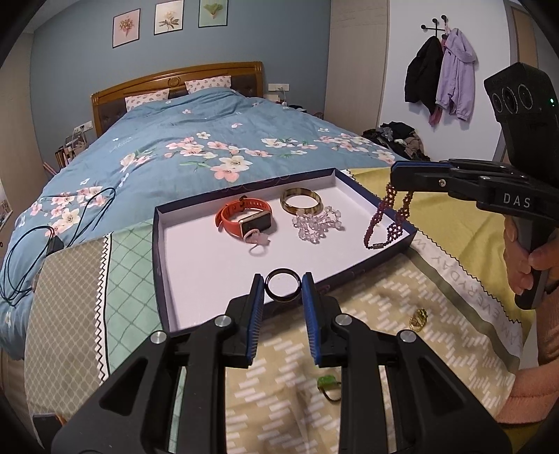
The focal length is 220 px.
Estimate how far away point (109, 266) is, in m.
0.21
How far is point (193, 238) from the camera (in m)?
0.26
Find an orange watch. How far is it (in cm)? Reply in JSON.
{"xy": [257, 222], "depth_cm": 25.8}
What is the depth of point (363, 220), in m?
0.30
